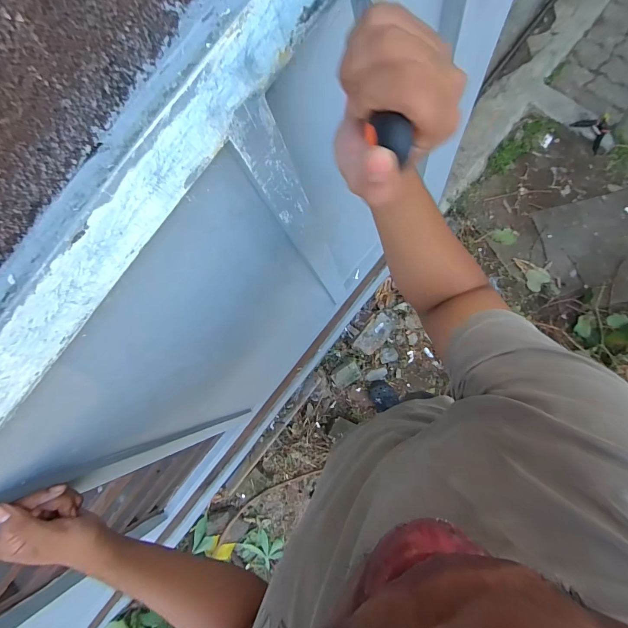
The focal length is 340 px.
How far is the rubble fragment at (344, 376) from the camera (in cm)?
152.5
